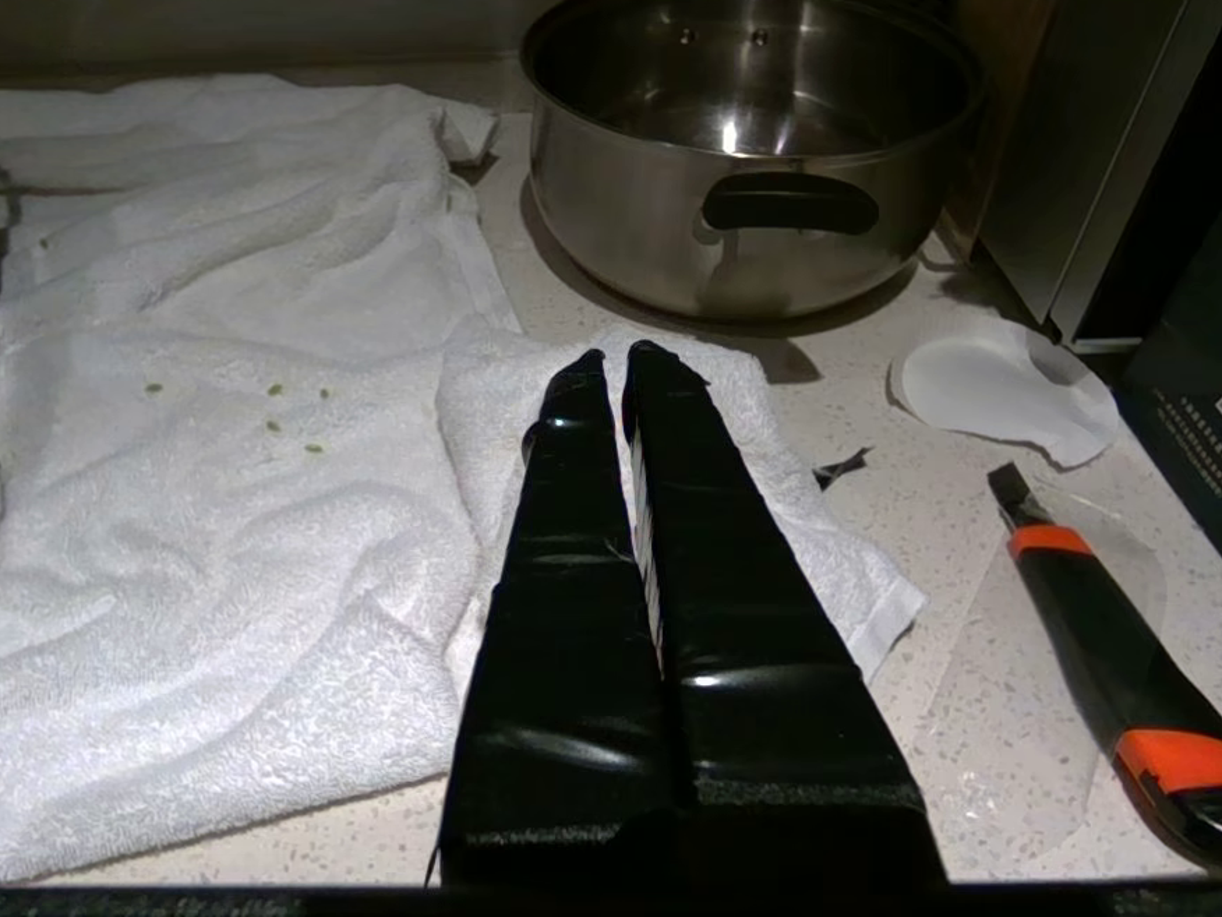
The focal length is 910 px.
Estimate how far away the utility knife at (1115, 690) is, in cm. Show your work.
Real size ≈ 3.8 cm
Edge pixels: (1085, 714), (1167, 650)
Apparent size = √((1167 − 1085)² + (714 − 650)²) = 104 px
Depth = focal length × real size / apparent size = 910 × 3.8 / 104 = 33.2 cm
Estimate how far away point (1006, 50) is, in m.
0.491
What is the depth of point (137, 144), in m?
0.611
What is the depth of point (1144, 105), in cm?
38.9
